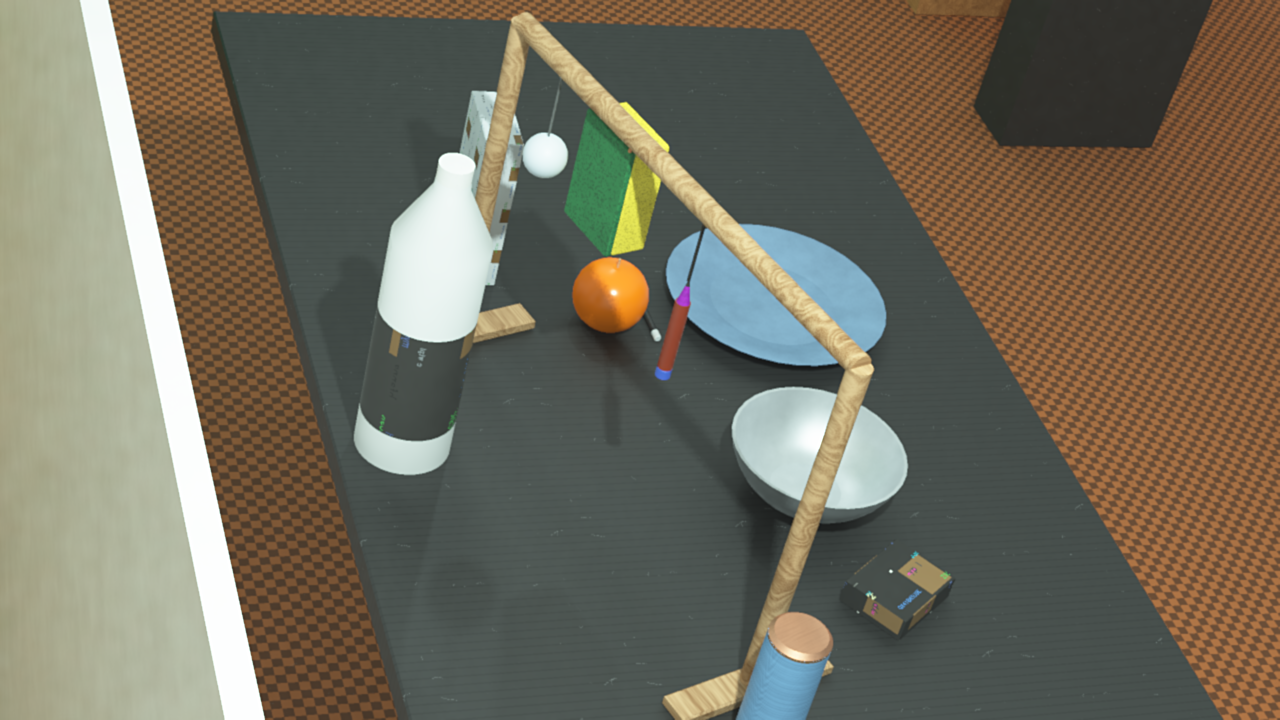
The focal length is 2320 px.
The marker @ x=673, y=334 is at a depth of 6.3 feet.
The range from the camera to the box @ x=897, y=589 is 6.8 feet.
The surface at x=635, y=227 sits 6.6 feet from the camera.
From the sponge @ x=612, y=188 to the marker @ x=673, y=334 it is 0.5 feet.
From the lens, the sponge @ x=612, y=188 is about 6.5 feet away.
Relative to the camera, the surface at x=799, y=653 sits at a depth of 6.0 feet.
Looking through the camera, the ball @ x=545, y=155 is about 6.7 feet away.
